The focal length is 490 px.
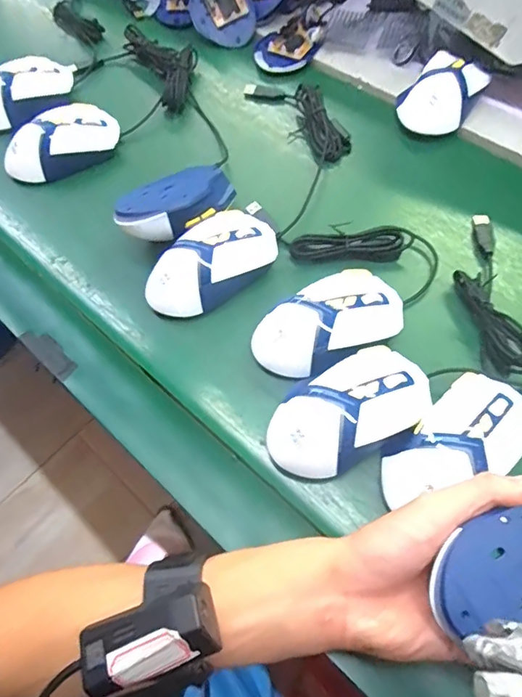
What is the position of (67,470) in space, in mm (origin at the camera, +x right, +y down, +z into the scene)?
(-462, 291, 1177)

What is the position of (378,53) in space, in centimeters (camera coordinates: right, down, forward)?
(14.7, -36.9, 61.8)

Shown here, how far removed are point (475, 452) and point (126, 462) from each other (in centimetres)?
98.8

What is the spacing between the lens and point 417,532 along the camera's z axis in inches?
10.63

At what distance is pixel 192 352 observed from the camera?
1.385 feet

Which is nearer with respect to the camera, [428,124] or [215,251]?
[215,251]

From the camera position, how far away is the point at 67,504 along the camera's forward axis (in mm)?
1155

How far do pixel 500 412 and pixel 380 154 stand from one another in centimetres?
36.7

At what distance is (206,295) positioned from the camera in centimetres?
42.2

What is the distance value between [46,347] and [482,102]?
539 millimetres

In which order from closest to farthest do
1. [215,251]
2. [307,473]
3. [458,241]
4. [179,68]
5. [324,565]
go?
1. [324,565]
2. [307,473]
3. [215,251]
4. [458,241]
5. [179,68]

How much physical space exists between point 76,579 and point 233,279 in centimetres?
25.4

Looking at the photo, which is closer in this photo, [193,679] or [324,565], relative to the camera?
[324,565]

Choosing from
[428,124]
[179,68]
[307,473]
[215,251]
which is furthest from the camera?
[179,68]

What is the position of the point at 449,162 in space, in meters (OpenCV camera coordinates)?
(0.218, -0.213, 0.569)

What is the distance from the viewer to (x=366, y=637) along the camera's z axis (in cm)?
26.8

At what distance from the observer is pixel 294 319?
386 millimetres

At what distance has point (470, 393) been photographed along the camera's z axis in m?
0.349

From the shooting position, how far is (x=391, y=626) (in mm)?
268

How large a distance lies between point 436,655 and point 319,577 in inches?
2.85

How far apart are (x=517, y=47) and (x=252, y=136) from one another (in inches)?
11.28

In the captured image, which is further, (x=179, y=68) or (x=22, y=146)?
(x=179, y=68)

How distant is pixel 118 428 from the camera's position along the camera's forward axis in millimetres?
388
